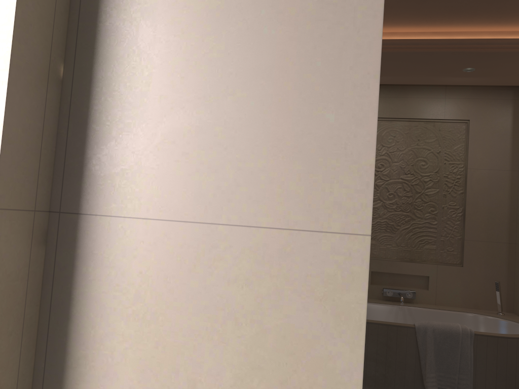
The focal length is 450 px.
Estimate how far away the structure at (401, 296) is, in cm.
394.7
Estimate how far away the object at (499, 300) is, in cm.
376.6
